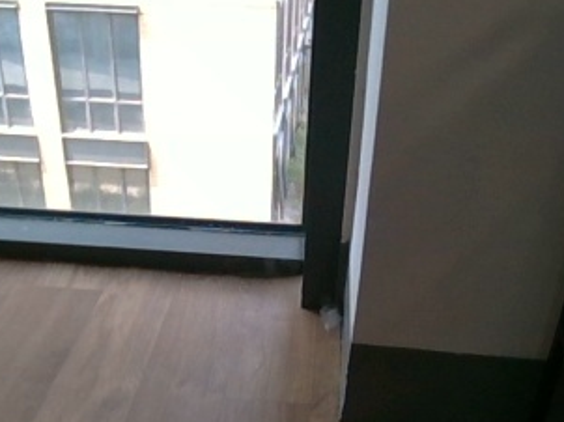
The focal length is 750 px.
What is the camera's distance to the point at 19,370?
87.8cm

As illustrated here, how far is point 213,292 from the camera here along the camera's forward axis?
1038 millimetres

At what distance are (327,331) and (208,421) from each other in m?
0.221

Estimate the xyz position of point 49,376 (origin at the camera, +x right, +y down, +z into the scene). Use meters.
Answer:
(-0.278, 0.197, 0.871)

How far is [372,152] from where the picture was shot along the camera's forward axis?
651 millimetres

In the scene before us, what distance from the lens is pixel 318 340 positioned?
93.4 cm

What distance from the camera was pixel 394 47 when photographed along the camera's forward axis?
60.6cm

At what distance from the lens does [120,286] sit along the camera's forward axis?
1048mm

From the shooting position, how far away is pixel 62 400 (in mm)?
830

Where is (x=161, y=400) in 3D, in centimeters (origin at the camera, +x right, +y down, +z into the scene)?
(-13.8, 21.7, 83.3)

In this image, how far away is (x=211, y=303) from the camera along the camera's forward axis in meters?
1.013

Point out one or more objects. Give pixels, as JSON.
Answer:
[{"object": "floor-length window", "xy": [49, 30]}]

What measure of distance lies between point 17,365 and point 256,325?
30.2cm

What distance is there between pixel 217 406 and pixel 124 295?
0.272m
